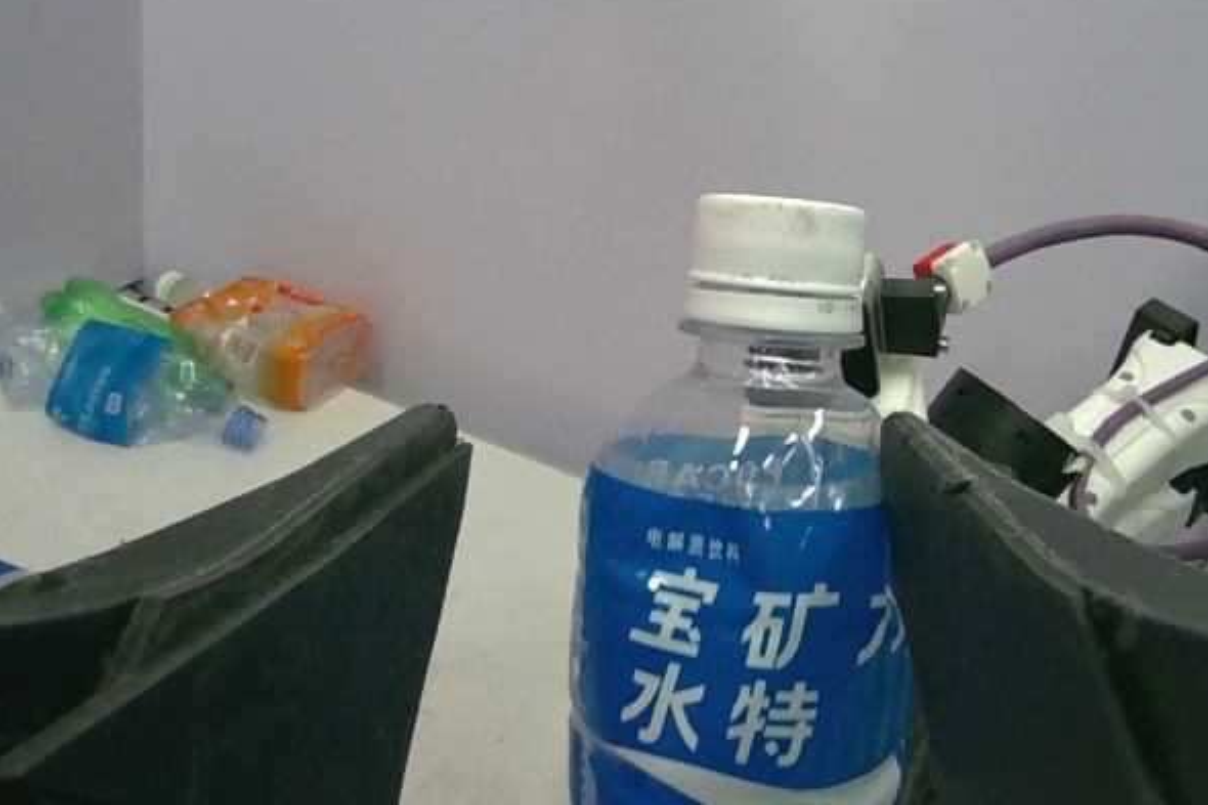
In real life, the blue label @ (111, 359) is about 8.7 cm long.
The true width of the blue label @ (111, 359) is 5.9 cm.
